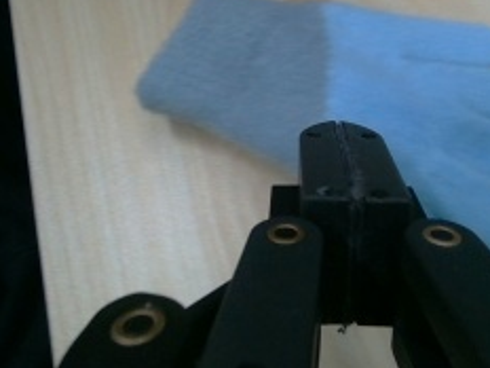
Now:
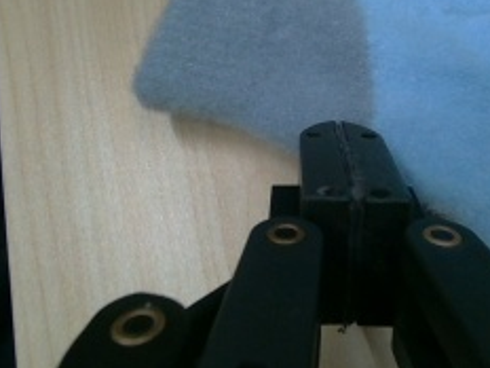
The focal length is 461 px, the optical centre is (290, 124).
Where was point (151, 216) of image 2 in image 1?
[154, 193]
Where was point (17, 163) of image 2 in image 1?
[42, 160]
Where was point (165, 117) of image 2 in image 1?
[164, 115]
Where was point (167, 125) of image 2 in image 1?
[166, 122]
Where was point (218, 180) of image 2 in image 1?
[209, 161]
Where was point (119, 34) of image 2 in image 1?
[123, 53]
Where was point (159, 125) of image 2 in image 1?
[159, 122]
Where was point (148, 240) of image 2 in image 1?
[153, 212]
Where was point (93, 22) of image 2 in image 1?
[102, 44]
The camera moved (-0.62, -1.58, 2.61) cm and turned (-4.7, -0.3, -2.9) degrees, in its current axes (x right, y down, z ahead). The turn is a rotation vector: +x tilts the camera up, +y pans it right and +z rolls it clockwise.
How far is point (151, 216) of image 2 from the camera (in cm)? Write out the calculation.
Same point in image 1: (154, 193)
Lens distortion: small
With the camera's turn undone = (154, 193) rotated by (4.7, 0.3, 2.9) degrees = (155, 148)
Disparity in y = 148 − 216 = -68 px
Pixels from centre = 148 − 124 = 24 px
Depth = (focal length × move down − pixels from centre × move ahead) / disparity = (461 × (-1.58) − 24 × 2.61) / (-68) = (-728.38 − 62.64) / (-68) = -791.02 / (-68) = 11.6 cm
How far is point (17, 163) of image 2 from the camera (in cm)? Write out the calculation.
Same point in image 1: (42, 160)
Lens distortion: small
With the camera's turn undone = (42, 160) rotated by (4.7, 0.3, 2.9) degrees = (45, 110)
Disparity in y = 110 − 163 = -53 px
Pixels from centre = 110 − 124 = -14 px
Depth = (focal length × move down − pixels from centre × move ahead) / disparity = (461 × (-1.58) − (-14) × 2.61) / (-53) = (-728.38 − (-36.54)) / (-53) = -691.84 / (-53) = 13.1 cm
